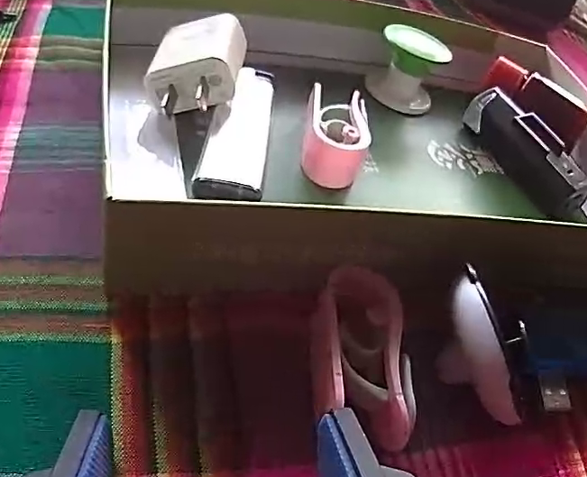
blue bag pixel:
no blue bag in view
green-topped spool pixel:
<410, 68>
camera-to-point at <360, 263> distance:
16 cm
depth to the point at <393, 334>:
14 cm
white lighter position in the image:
<234, 132>
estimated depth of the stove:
not found
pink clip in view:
YES
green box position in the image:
<393, 249>
